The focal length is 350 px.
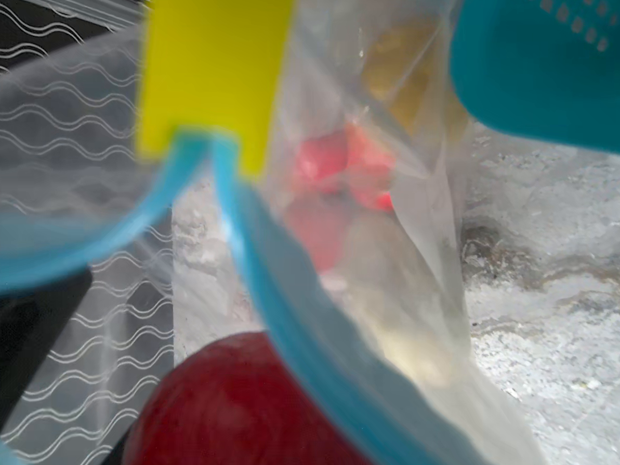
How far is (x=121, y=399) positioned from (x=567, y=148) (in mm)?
637

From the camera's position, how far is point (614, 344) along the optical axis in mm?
204

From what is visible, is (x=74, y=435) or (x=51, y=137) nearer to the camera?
(x=51, y=137)

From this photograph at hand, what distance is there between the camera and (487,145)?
9.40 inches

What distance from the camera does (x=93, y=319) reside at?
51.0 centimetres

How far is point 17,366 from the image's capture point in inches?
2.73

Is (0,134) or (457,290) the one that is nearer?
(457,290)

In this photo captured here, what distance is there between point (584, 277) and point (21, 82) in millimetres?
638

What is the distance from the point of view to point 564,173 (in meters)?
0.215

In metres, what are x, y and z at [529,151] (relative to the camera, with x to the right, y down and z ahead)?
(0.128, -0.045, 0.225)

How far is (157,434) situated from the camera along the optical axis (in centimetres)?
6.3

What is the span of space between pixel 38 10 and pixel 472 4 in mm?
599

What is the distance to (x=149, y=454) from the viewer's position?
0.061 m

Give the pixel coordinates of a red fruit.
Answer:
(259,443)

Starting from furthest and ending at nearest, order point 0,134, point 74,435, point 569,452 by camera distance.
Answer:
point 74,435
point 0,134
point 569,452

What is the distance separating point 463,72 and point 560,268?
13.3 cm

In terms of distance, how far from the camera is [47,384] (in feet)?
1.520

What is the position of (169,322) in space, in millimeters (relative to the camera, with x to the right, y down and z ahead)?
(-257, 152, 607)
